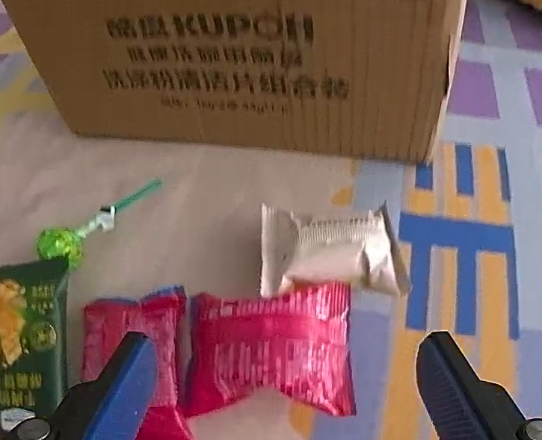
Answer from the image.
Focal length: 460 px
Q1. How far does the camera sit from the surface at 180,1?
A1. 183 millimeters

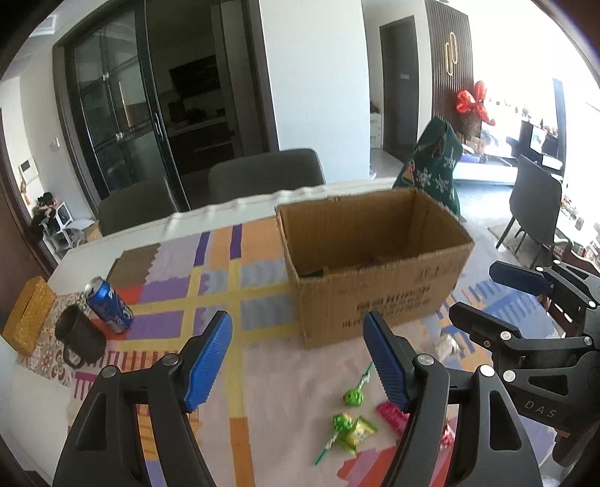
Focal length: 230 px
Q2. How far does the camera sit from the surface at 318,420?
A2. 228 millimeters

